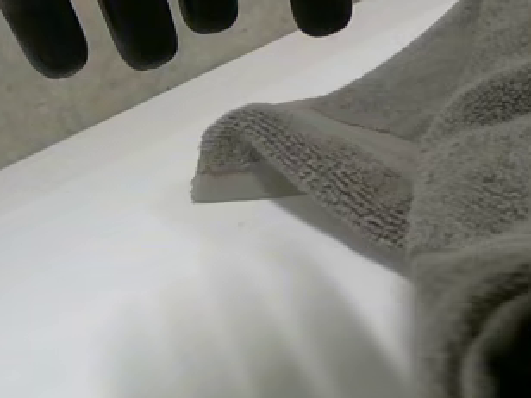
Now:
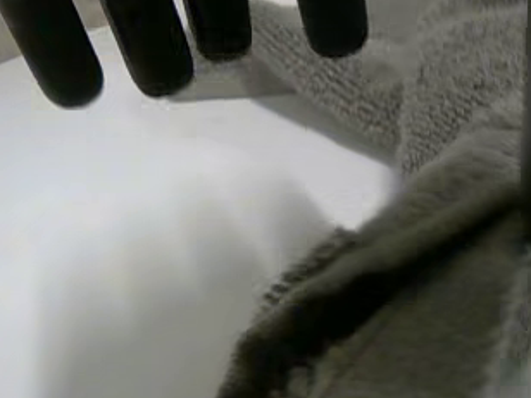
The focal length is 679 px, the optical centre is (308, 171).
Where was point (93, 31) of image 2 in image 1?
[118, 117]
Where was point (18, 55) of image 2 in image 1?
[48, 145]
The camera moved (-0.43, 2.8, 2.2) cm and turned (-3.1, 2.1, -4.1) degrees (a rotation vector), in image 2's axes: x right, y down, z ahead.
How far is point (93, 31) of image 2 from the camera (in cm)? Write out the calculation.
Match in image 1: (118, 117)
Lens distortion: small
With the camera's turn undone = (118, 117) rotated by (3.1, -2.1, 4.1) degrees = (95, 64)
Shift in y = 64 - 31 = 33 px
Pixels from centre = 64 - 171 = -107 px
Depth = (focal length * move down - pixels from centre * move ahead) / shift = (679 * 2.8 - (-107) * 2.2) / 33 = (1901.2 - (-235.4)) / 33 = 2136.6 / 33 = 64.7 cm
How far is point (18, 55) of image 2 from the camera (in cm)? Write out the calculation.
Match in image 1: (48, 145)
Lens distortion: small
With the camera's turn undone = (48, 145) rotated by (3.1, -2.1, 4.1) degrees = (22, 88)
Shift in y = 88 - 55 = 33 px
Pixels from centre = 88 - 171 = -83 px
Depth = (focal length * move down - pixels from centre * move ahead) / shift = (679 * 2.8 - (-83) * 2.2) / 33 = (1901.2 - (-182.6)) / 33 = 2083.8 / 33 = 63.1 cm
